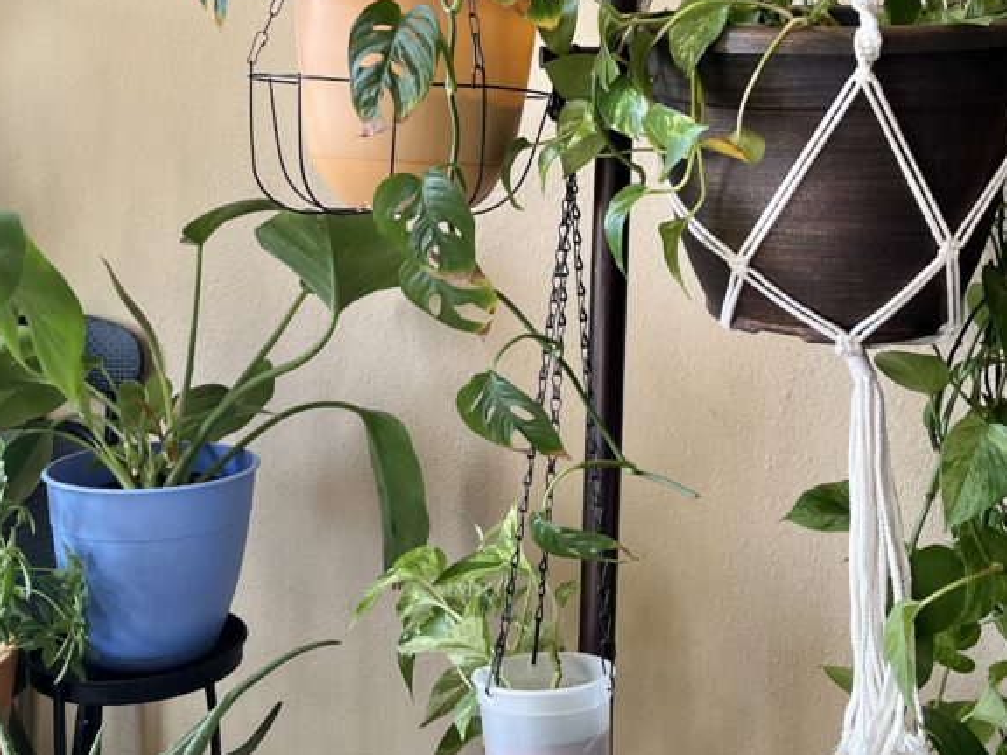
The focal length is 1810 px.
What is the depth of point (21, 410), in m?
1.629
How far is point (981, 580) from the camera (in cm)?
123.1
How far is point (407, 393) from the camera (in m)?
1.828
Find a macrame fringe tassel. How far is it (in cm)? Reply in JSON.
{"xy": [871, 592], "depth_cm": 118.8}
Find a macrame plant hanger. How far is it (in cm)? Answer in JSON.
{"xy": [874, 496], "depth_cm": 118.7}
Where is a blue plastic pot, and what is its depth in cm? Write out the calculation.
Position in the image: (153, 557)
Opposite edges: (91, 454), (172, 666)
Span in the image = √((172 - 91)² + (666 - 454)²) = 227 px
Physical span ≈ 19.5 cm
Depth = focal length · physical span / span in the image = 1810 · 19.5 / 227 = 155.5 cm
